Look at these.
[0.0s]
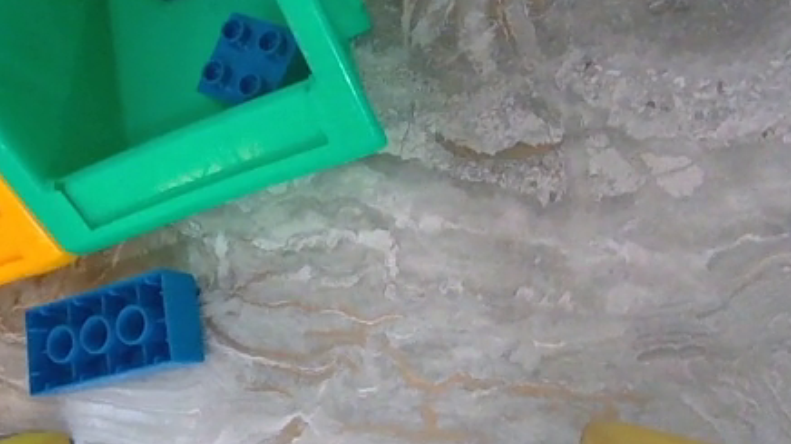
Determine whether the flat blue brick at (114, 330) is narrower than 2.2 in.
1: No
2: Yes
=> 2
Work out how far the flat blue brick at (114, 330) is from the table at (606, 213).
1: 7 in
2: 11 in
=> 1
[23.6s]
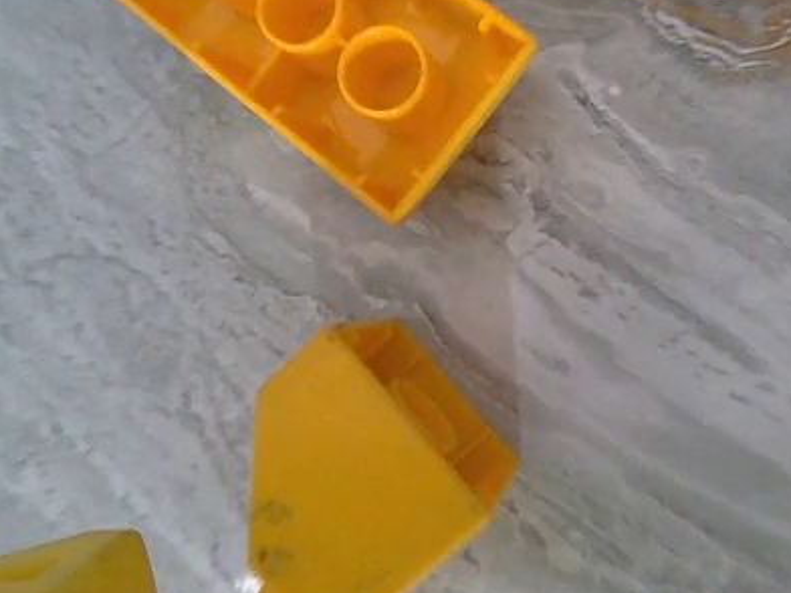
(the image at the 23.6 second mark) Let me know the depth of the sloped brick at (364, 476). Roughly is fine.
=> 4 in
